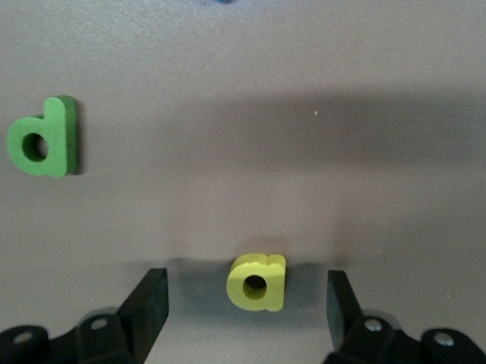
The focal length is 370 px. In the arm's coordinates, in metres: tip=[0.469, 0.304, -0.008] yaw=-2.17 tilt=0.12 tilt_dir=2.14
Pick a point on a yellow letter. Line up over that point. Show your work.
Yellow letter: at (257, 282)
Spot straight below the gripper: (250, 286)
Error right in the image ≈ 0.003 m
Error up in the image ≈ 0.003 m
Image right, in the arm's axes = (cos(yaw), sin(yaw)) = (cos(-2.17), sin(-2.17)) = (-0.564, -0.826)
Image up, in the arm's axes = (-sin(yaw), cos(yaw)) = (0.826, -0.564)
Move = error right × image right + error up × image up = 0.003 × (-0.564, -0.826) + 0.003 × (0.826, -0.564) = (0.001, -0.004) m
New position = tip + move = (0.469, 0.304) + (0.001, -0.004) = (0.470, 0.300) m
Distance to move = √(0.001² + (-0.004)²) = 0.004 m
Lined up already (within 0.02 m)? 0.004 < 0.02, so yes
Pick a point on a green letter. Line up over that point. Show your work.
Green letter: at (42, 135)
Spot straight below the gripper: (250, 286)
Error right in the image ≈ -0.079 m
Error up in the image ≈ 0.071 m
Image right, in the arm's axes = (cos(yaw), sin(yaw)) = (cos(-2.17), sin(-2.17)) = (-0.564, -0.826)
Image up, in the arm's axes = (-sin(yaw), cos(yaw)) = (0.826, -0.564)
Move = error right × image right + error up × image up = -0.079 × (-0.564, -0.826) + 0.071 × (0.826, -0.564) = (0.103, 0.025) m
New position = tip + move = (0.469, 0.304) + (0.103, 0.025) = (0.572, 0.329) m
Distance to move = √(0.103² + 0.025²) = 0.106 m
Lined up already (within 0.02 m)? 0.106 ≥ 0.02, so no
